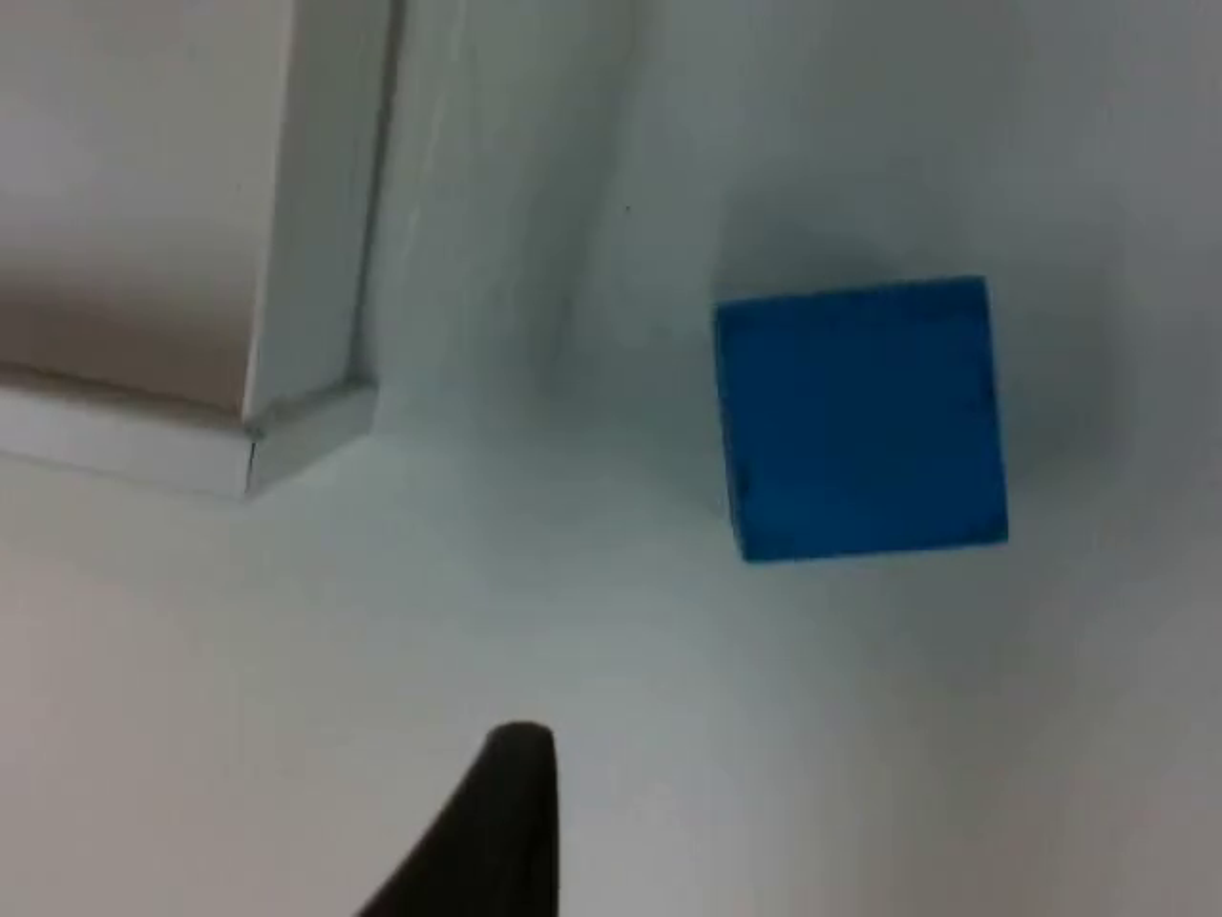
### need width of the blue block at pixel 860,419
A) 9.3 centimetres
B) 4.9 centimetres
B

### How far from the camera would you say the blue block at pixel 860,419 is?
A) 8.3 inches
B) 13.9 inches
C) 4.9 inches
A

